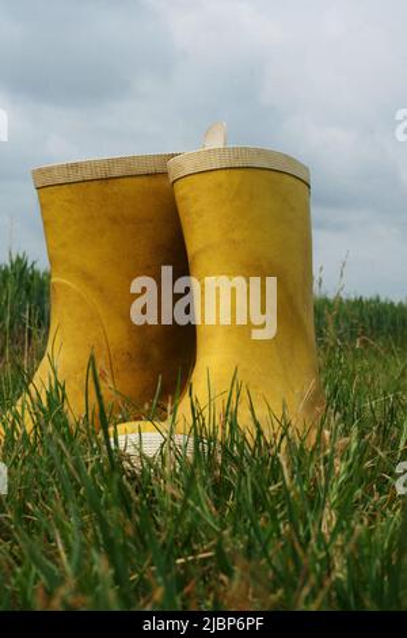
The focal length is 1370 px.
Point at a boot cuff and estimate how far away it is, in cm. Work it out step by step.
Position in the image: (101, 169)
Edges: (33, 177), (177, 154)
Size in the image = sqrt((177 - 33)**2 + (177 - 154)**2) = 146 px
Physical size ~ 11.1 cm
Depth = focal length * physical size / size in the image = 1370 * 11.1 / 146 = 104.2 cm
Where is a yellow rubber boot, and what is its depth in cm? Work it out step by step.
Position in the image: (250, 245)
Edges: (236, 149), (269, 432)
Size in the image = sqrt((269 - 236)**2 + (432 - 149)**2) = 285 px
Physical size ~ 20.3 cm
Depth = focal length * physical size / size in the image = 1370 * 20.3 / 285 = 97.6 cm
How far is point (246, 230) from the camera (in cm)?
97.3
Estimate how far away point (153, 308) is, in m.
1.050
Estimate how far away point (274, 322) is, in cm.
97.9
